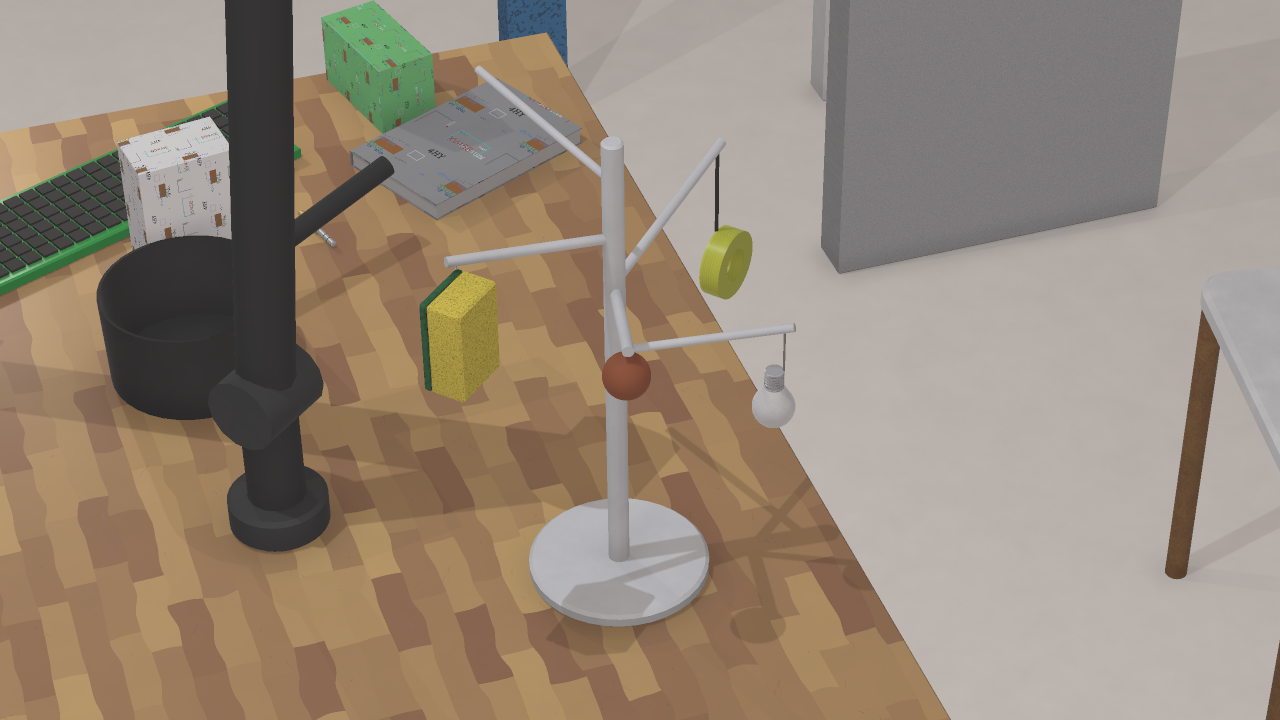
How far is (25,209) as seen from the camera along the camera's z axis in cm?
298.3

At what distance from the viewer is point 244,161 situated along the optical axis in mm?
2335

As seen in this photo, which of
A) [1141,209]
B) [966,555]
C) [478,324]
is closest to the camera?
[478,324]

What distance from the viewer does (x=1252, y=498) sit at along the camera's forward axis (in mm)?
3824

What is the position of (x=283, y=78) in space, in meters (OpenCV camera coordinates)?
(-0.282, -0.223, 2.290)

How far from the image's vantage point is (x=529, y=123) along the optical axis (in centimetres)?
309.6

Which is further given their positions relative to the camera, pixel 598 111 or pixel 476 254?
pixel 598 111

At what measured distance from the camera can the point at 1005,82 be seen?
13.468 feet

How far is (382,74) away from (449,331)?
867 mm

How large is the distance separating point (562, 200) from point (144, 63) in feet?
6.062

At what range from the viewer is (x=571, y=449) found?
2.699 m

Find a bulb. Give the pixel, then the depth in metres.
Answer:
[773,399], 2.403 metres

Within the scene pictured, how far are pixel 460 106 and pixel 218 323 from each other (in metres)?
0.425

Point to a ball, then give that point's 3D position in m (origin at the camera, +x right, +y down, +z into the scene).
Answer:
(626, 376), at (-0.011, 0.013, 2.303)

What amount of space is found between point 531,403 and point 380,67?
1.655 feet

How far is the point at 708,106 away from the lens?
4.575 meters

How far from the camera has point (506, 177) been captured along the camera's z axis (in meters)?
3.040

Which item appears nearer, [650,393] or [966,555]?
[650,393]

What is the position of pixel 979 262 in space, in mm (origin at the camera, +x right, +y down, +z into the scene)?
(498, -143, 4242)
